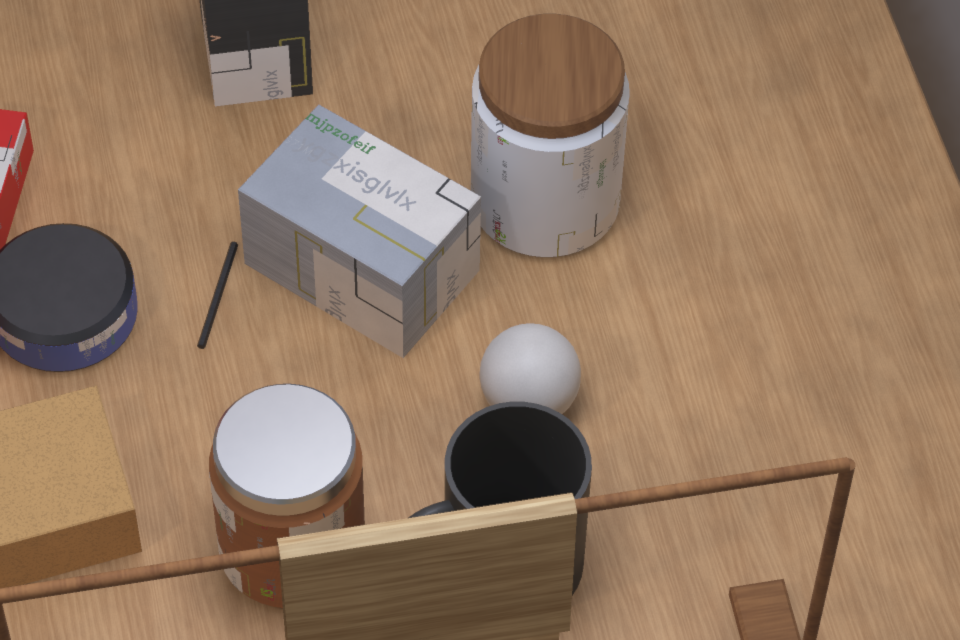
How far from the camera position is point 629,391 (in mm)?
1659

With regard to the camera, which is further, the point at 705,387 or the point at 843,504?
the point at 705,387

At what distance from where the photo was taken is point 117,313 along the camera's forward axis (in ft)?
5.400

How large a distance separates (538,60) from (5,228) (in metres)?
0.331

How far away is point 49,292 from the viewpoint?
165.0cm

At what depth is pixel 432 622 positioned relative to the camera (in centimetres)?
136.2

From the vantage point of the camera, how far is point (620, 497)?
1.314 meters

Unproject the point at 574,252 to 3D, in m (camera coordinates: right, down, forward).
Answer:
(0.055, -0.039, 1.706)

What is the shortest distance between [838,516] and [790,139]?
17.76 inches

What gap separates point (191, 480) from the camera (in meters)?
1.622

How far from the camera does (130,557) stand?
5.228 ft

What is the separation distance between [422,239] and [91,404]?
0.204 meters

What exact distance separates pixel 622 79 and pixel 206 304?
27.5 cm

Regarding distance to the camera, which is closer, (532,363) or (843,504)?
(843,504)

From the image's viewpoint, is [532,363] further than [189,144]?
No

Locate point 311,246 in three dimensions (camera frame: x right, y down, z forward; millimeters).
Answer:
(-95, -41, 1641)

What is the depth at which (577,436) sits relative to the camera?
1522mm
